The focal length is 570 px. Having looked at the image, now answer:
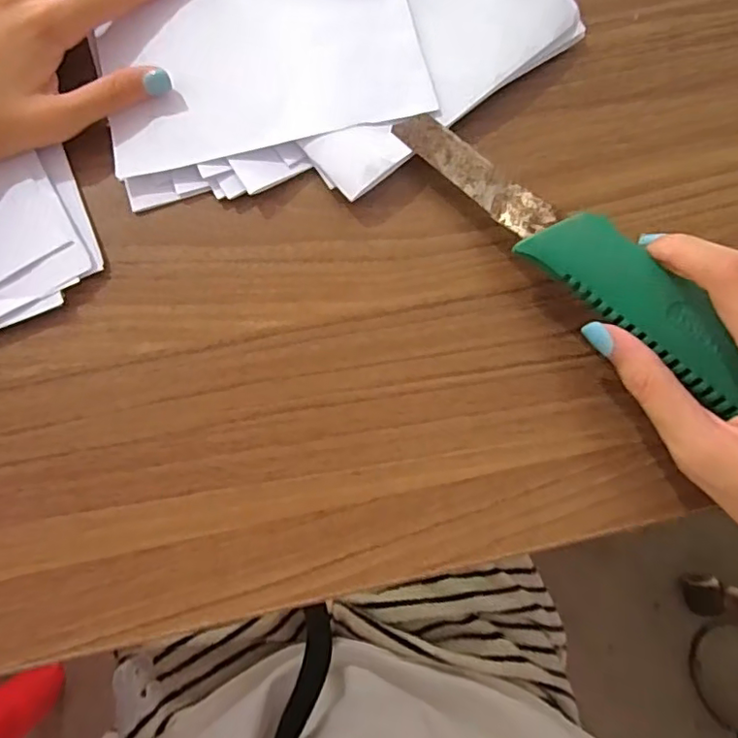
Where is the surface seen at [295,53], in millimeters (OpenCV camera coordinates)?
(-35, -147, 242)

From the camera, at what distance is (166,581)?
0.23 meters

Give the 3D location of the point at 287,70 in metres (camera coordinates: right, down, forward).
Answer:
(-0.038, -0.139, 0.242)

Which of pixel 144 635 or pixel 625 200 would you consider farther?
pixel 625 200

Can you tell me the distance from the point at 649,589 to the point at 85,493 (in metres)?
0.98

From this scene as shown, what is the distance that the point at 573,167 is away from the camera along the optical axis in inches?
10.40

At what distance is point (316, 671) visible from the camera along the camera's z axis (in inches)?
15.90

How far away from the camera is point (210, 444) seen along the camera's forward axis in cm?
23.7

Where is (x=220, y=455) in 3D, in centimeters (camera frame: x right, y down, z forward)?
(-6.1, 3.2, 23.7)

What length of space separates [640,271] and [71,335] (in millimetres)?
229

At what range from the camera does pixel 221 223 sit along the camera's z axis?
24.5 cm

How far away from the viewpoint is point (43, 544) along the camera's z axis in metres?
0.23

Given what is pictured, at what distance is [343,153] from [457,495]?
149mm

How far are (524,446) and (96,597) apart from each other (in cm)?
17.7

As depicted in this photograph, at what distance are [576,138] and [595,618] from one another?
918mm

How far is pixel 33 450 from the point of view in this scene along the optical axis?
0.23 metres

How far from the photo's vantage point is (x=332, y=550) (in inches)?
9.39

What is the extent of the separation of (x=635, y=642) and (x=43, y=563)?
99.9 centimetres

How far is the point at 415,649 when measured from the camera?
0.44 meters
